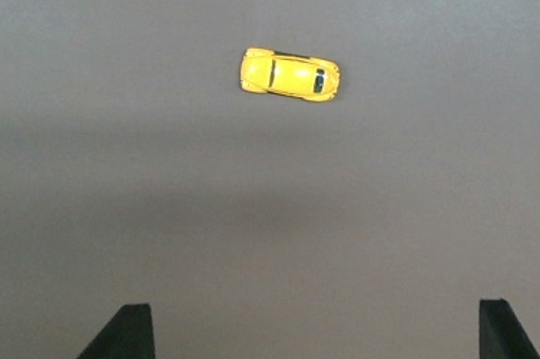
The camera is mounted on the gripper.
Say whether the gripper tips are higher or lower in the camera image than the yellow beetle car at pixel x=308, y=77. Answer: Lower.
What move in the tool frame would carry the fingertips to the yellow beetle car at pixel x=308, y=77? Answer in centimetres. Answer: 3.3 cm to the left, then 4.3 cm up, then 42.3 cm forward.
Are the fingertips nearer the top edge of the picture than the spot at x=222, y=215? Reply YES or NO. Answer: NO.
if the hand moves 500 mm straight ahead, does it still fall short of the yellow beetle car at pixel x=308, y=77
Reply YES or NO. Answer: NO.
